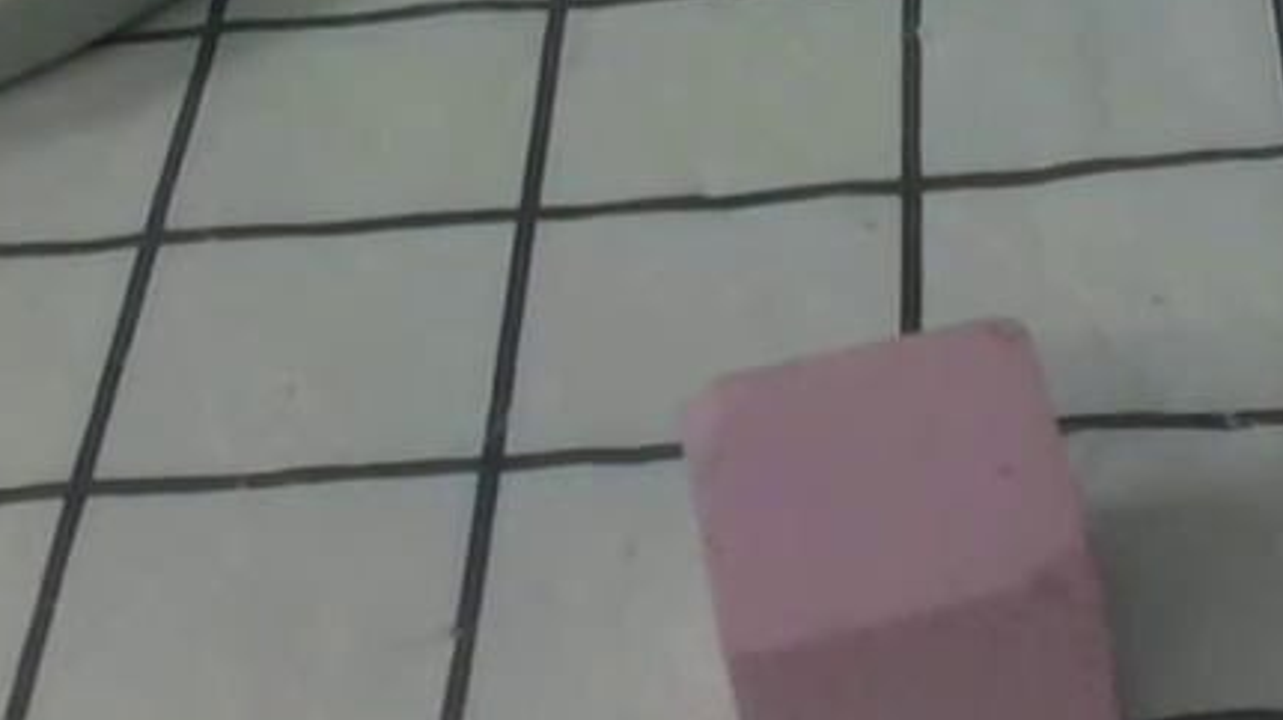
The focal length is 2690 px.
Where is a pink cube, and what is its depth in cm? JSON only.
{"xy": [906, 578], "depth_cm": 24.3}
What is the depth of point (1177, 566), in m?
0.28
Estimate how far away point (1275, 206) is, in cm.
31.8
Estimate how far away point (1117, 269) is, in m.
0.31
